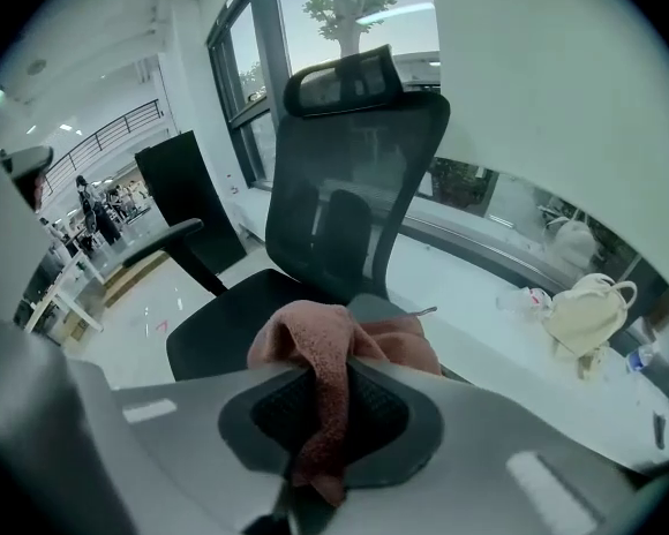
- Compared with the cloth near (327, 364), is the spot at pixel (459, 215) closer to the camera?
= No.
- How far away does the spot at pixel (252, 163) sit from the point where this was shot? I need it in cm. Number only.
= 155.7
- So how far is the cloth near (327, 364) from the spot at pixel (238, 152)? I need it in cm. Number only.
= 202.2
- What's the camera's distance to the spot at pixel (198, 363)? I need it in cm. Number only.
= 36.5
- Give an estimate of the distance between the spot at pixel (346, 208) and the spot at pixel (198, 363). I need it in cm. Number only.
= 57.2
